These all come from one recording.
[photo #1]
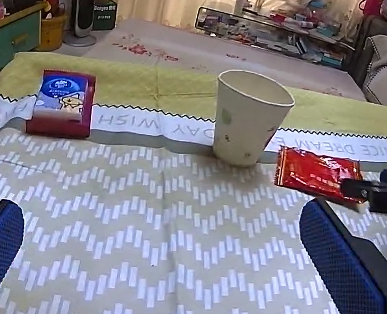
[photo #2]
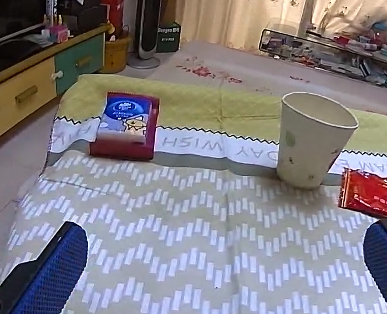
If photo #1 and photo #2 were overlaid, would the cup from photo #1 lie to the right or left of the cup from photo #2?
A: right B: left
B
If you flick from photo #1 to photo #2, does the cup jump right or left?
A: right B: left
A
